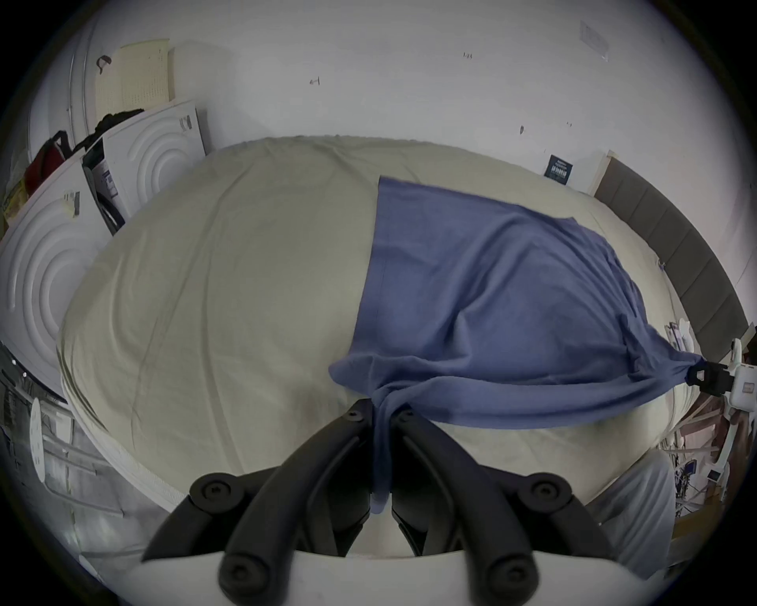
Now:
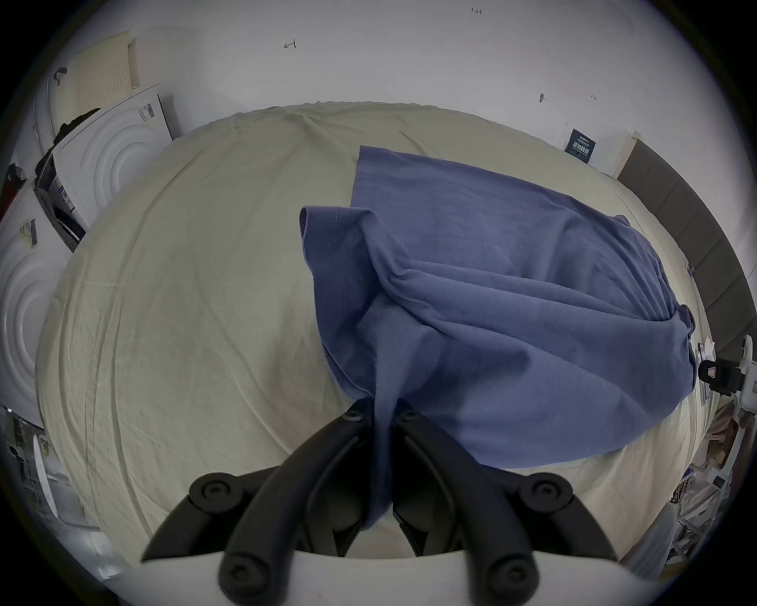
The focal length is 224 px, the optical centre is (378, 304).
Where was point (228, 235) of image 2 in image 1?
[303, 219]
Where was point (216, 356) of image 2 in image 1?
[308, 271]
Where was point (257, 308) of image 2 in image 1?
[333, 251]
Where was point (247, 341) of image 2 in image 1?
[329, 264]
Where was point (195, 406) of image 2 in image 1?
[293, 295]
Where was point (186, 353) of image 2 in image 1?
[285, 271]
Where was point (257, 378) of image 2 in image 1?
[336, 279]
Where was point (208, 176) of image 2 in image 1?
[269, 185]
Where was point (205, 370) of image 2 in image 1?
[300, 278]
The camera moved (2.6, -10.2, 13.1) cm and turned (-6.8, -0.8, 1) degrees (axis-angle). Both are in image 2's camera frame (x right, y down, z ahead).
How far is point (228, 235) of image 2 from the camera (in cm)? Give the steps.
In image 1: (303, 219)
Lens distortion: too large to triangulate
Estimated depth ≈ 17.3 cm
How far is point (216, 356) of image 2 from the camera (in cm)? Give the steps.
In image 1: (308, 271)
Lens distortion: too large to triangulate
Estimated depth ≈ 12.0 cm
